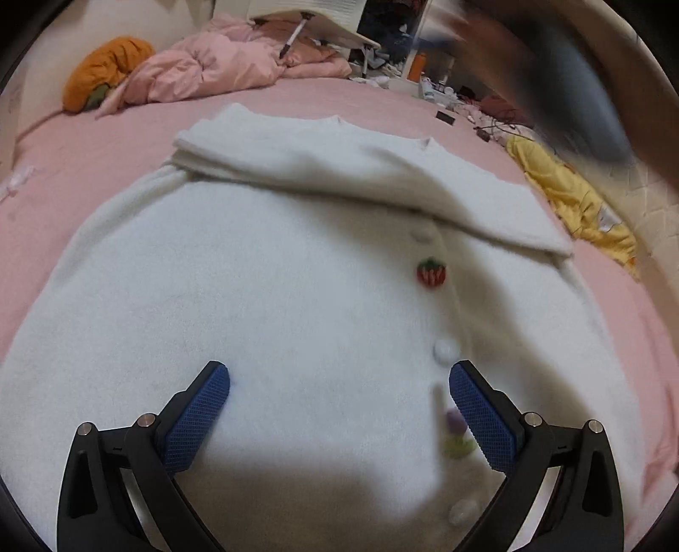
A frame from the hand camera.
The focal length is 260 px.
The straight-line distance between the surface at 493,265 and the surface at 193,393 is 221 millimeters.
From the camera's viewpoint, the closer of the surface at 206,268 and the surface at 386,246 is the surface at 206,268.
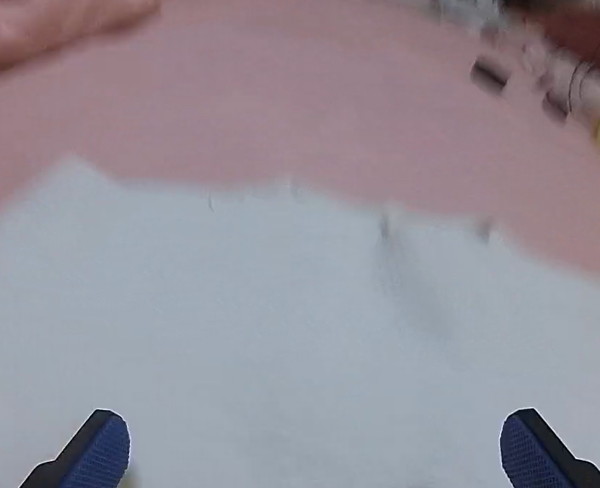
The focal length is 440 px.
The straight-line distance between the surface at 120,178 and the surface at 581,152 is 707 millimeters.
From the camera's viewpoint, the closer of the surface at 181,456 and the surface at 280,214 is the surface at 181,456.
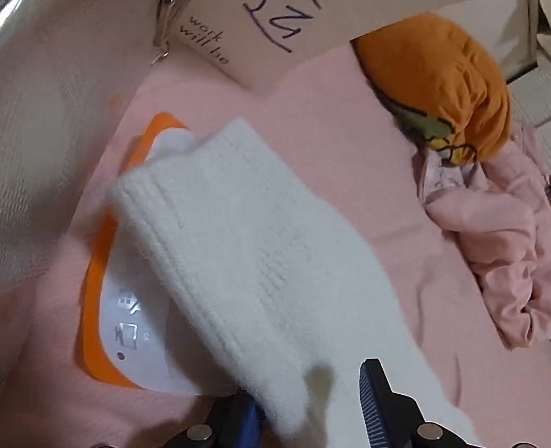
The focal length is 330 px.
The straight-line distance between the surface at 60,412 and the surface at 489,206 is 486 millimeters.
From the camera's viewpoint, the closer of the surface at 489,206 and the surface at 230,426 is the surface at 230,426.
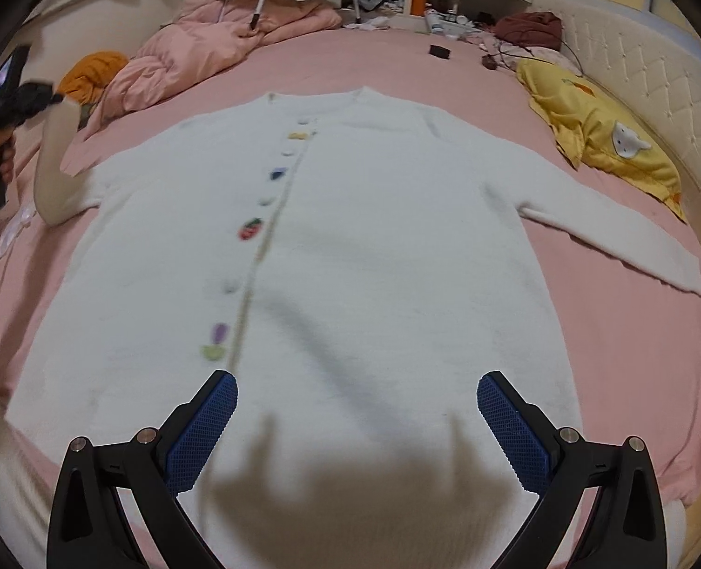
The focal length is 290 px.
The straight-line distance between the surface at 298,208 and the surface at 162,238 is 137 millimeters.
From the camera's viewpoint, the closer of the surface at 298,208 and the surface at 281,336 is the surface at 281,336.
